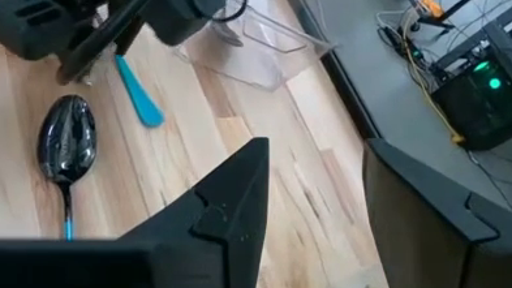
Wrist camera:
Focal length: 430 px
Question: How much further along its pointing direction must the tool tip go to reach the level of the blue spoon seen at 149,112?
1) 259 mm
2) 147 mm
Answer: 1

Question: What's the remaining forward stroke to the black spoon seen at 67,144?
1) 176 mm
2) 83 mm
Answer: 1

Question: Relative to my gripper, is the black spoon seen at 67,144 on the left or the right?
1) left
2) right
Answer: 1

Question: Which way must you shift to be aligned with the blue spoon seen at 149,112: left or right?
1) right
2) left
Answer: 2

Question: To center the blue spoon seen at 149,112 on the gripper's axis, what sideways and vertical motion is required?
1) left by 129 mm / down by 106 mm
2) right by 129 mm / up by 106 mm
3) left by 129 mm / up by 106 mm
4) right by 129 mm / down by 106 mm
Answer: 1

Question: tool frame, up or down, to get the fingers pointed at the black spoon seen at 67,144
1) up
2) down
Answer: 2

